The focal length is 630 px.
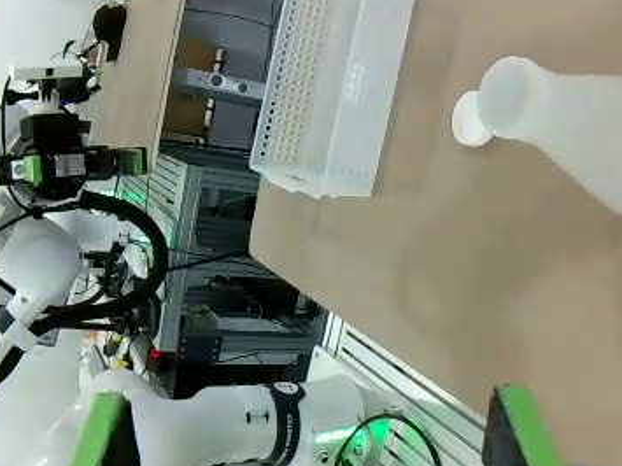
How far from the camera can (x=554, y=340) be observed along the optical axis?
0.496 meters

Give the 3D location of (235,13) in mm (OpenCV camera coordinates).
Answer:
(-412, -1220, 3364)

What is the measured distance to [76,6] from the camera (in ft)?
12.999

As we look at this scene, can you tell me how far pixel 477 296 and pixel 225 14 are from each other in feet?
10.487

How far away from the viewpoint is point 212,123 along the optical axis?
357.4 cm

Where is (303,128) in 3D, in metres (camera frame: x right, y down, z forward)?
(-0.009, -0.147, 0.886)

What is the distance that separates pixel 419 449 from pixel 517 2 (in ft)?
1.890

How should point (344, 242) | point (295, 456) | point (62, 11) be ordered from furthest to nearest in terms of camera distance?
point (62, 11) → point (295, 456) → point (344, 242)

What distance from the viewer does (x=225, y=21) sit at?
3.594m

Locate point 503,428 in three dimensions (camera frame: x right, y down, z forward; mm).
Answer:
(40, 40, 122)

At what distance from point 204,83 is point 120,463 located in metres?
1.808

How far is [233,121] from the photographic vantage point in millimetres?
3346

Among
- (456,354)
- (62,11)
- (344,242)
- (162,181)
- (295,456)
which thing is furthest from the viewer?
(62,11)

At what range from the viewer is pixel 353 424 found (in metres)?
0.899

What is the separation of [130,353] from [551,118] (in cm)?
187.1

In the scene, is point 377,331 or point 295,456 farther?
point 295,456

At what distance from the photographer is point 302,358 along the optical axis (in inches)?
90.66

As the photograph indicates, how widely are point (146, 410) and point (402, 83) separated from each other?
50.1cm

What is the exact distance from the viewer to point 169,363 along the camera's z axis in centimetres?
192.5

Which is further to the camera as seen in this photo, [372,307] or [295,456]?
[295,456]

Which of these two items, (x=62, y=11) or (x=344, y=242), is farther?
(x=62, y=11)

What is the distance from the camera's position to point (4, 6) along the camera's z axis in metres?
3.695

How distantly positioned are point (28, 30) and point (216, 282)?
272.5 cm
